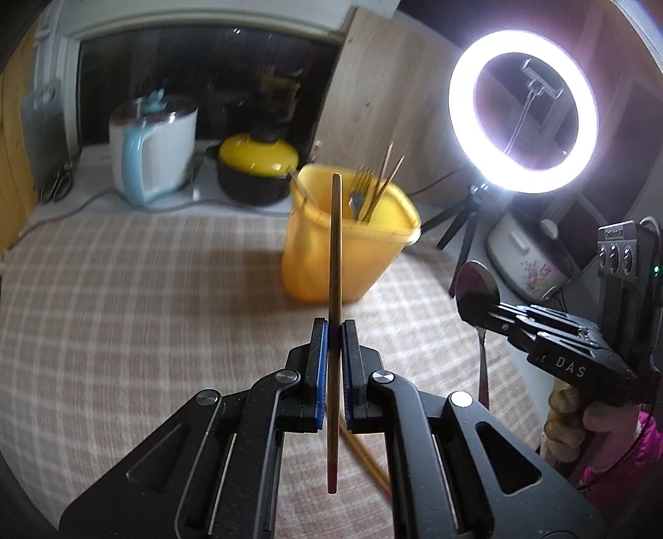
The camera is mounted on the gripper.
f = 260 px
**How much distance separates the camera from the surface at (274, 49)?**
Measured from the camera, the surface at (274, 49) is 38.4 cm away.

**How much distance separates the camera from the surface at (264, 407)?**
Measured from the camera, the surface at (264, 407) is 6.4 cm away.

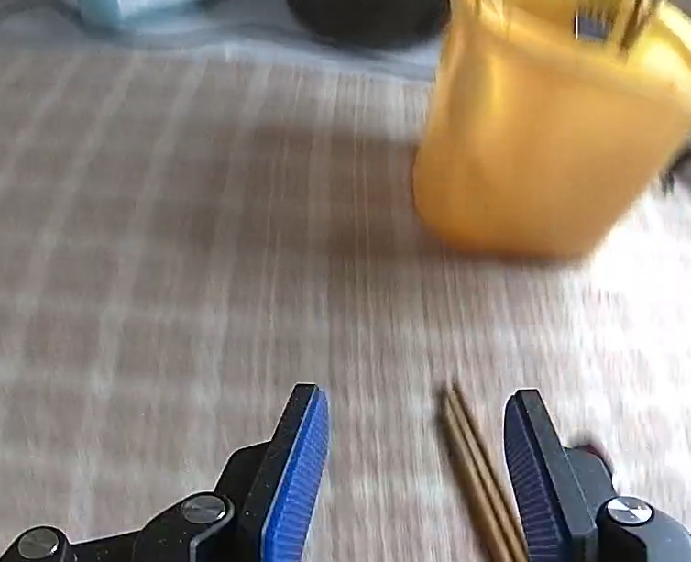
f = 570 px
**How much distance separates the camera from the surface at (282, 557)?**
Measured from the camera, the surface at (282, 557) is 7.8 cm away.

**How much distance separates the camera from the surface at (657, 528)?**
Measured from the camera, the surface at (657, 528) is 6.6 cm away.

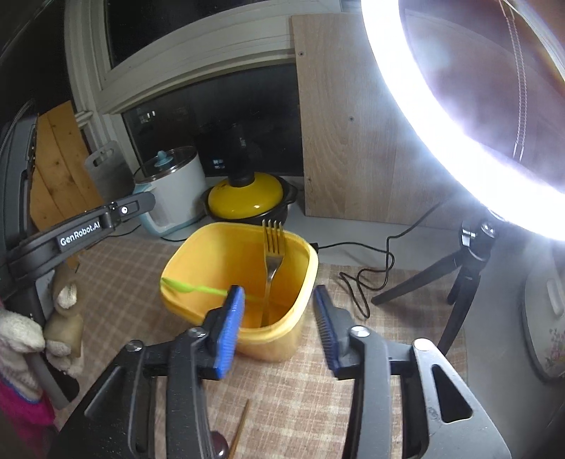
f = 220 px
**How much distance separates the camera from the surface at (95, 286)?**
Measured from the camera, the surface at (95, 286) is 36.5 cm away.

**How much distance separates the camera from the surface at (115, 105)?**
Measured from the camera, the surface at (115, 105) is 41.2 cm away.

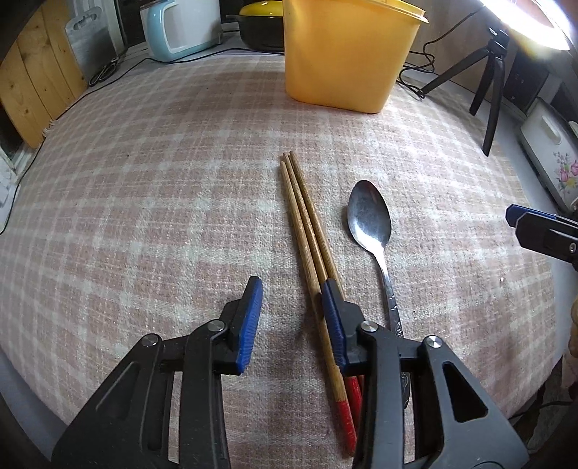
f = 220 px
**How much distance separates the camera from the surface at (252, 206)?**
Measured from the camera, the surface at (252, 206) is 15.6 cm away.

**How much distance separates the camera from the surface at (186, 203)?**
Measured from the camera, the surface at (186, 203) is 15.4 cm away.

